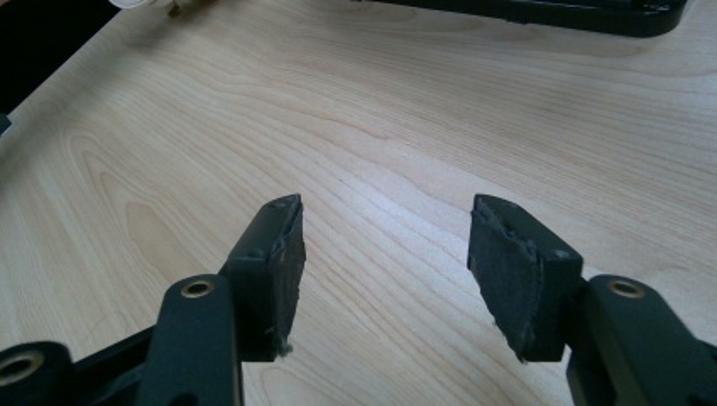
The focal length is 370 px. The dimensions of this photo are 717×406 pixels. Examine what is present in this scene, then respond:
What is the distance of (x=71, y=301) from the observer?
0.24 m

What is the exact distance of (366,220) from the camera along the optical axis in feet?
0.60

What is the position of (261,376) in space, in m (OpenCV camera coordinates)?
(-0.043, 0.078, 0.165)

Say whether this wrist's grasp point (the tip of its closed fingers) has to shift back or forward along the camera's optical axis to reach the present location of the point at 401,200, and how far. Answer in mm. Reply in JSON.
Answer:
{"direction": "forward", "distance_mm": 70}

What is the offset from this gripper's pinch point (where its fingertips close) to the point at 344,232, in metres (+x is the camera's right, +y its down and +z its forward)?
(-0.016, 0.009, 0.073)

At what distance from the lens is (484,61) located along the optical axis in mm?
206

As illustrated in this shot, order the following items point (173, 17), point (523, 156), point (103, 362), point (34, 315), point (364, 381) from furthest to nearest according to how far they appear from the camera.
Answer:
point (173, 17) > point (34, 315) > point (523, 156) > point (364, 381) > point (103, 362)

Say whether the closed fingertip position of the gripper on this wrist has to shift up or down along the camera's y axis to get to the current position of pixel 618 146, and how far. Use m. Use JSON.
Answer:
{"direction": "up", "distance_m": 0.031}

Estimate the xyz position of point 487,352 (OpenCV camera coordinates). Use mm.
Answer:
(49, 56, 137)

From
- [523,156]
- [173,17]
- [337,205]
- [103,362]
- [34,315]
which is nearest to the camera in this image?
[103,362]

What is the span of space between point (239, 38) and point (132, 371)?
1.046 ft

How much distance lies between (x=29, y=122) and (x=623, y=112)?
1.773 feet

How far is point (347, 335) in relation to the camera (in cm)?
16.0

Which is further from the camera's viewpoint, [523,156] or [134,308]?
[134,308]

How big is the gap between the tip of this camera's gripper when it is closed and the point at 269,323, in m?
0.05

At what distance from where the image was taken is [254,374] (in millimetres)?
167

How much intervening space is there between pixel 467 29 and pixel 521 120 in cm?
8.0

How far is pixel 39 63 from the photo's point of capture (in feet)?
1.55

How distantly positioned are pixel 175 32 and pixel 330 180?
0.29 meters

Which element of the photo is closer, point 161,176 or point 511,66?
point 511,66

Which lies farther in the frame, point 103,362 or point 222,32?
point 222,32

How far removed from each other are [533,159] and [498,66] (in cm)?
6.5

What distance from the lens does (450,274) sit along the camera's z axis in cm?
15.6

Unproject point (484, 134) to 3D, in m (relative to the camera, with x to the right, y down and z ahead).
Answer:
(0.063, -0.034, 0.183)

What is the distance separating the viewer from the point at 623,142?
0.16 metres

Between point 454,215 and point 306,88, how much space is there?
0.469ft

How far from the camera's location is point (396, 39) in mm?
243
